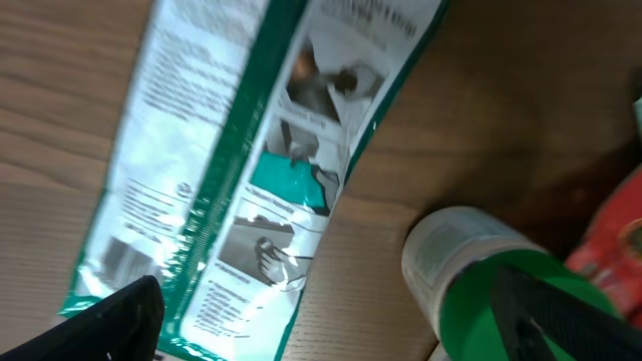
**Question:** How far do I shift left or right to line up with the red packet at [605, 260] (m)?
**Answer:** right: 0.167

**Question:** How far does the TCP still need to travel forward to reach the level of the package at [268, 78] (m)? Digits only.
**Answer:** 0.097

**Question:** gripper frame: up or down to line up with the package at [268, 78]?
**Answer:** up

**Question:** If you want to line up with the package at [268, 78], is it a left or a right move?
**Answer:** left

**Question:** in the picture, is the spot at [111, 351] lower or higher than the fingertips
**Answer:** Lower.

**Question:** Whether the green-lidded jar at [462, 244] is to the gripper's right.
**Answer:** Yes.

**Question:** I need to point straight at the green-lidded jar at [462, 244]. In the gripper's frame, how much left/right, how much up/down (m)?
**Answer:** right: 0.070 and down: 0.023

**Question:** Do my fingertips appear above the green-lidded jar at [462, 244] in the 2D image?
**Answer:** No.

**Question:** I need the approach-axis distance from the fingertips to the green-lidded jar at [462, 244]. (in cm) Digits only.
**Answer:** 5.9

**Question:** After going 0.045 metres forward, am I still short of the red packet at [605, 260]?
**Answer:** Yes.

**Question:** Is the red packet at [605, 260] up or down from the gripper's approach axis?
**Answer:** down

